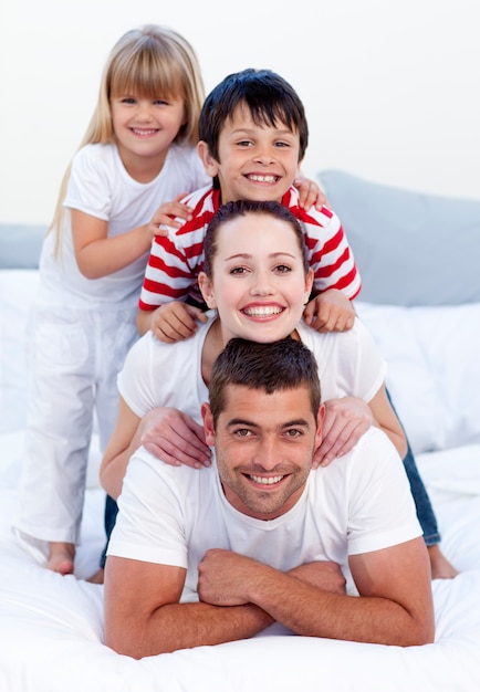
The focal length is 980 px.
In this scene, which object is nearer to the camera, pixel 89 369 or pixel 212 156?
pixel 212 156

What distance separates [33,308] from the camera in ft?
7.10

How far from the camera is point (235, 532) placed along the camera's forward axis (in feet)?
5.19

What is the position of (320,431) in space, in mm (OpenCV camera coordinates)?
(128, 136, 1554)

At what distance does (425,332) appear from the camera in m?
2.65

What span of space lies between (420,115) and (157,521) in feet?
6.31

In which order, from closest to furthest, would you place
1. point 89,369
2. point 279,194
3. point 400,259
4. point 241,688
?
point 241,688, point 279,194, point 89,369, point 400,259

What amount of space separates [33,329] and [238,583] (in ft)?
2.94

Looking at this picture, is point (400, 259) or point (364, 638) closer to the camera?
point (364, 638)

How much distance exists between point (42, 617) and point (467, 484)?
108 cm

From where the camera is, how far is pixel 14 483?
237 centimetres

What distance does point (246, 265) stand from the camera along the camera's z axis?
5.06 ft

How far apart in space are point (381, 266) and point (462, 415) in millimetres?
508

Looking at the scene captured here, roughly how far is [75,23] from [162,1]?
27cm

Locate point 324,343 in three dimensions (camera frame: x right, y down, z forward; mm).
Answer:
(147, -5, 1691)

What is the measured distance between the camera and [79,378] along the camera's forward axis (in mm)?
2117

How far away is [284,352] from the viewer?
1486 millimetres

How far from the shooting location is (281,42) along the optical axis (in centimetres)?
295

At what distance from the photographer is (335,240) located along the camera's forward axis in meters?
1.76

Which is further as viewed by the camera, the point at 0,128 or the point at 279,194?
the point at 0,128

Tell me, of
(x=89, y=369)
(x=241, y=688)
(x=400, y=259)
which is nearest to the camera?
(x=241, y=688)

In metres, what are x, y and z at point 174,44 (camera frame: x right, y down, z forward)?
(-0.13, -0.60, 1.93)

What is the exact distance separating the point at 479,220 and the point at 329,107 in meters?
0.58
